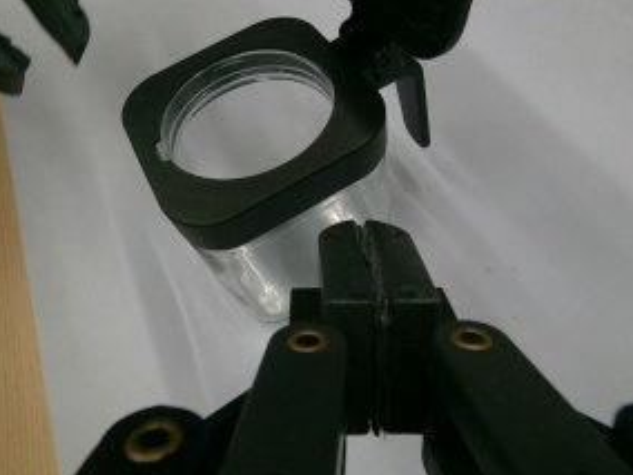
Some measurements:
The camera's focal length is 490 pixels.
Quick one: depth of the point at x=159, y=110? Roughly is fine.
16 centimeters
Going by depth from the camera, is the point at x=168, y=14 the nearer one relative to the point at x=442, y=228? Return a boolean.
false
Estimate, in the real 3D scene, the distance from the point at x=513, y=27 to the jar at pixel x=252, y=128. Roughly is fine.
16 centimeters
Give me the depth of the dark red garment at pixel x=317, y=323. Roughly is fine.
dark red garment not found
